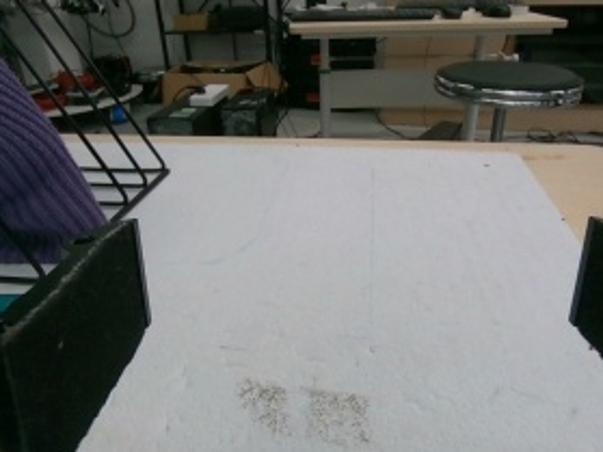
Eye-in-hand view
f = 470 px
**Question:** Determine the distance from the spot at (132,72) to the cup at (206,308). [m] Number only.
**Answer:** No cup in view.

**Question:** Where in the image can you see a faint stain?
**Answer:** (305,405)

